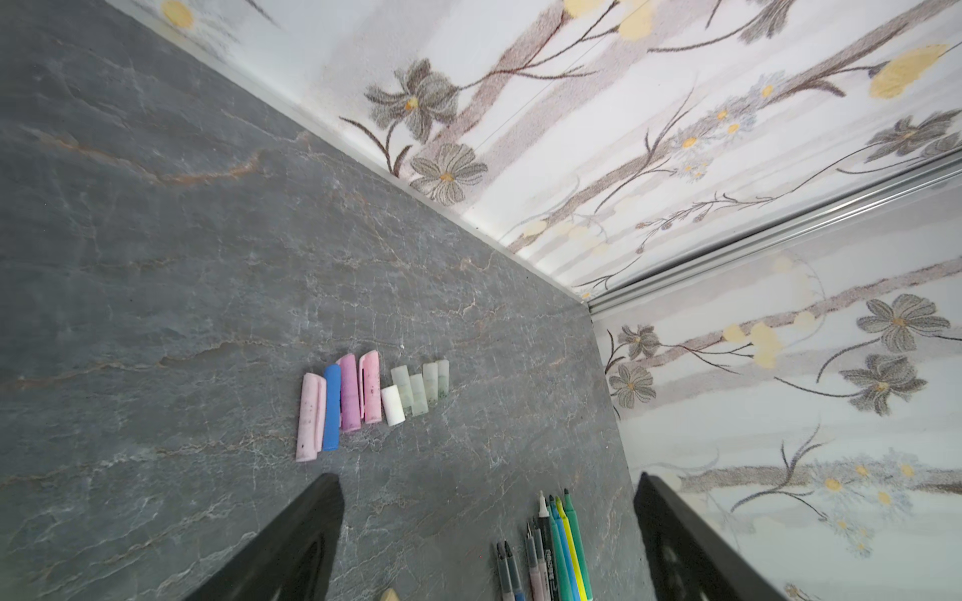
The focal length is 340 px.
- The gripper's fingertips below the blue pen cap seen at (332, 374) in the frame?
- Yes.
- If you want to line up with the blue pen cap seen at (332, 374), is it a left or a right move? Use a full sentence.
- Relative to the end effector, the blue pen cap seen at (332, 374) falls on the left.
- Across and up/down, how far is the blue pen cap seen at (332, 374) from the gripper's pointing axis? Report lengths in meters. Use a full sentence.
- The sideways and vertical offset from the gripper's axis to the blue pen cap seen at (332, 374) is 0.122 m left and 0.080 m down.
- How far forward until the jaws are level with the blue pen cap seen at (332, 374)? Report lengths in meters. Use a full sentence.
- The along-axis distance from the fingertips to the blue pen cap seen at (332, 374) works out to 0.149 m.
